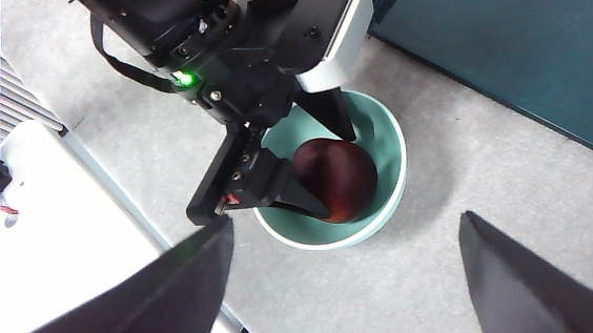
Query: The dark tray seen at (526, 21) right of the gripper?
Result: Yes.
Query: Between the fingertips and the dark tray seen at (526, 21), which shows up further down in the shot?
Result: The fingertips.
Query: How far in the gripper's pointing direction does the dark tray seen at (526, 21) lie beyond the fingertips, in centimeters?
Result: Approximately 28.7 centimeters.
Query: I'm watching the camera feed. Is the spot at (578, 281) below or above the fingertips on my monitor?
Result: Below.
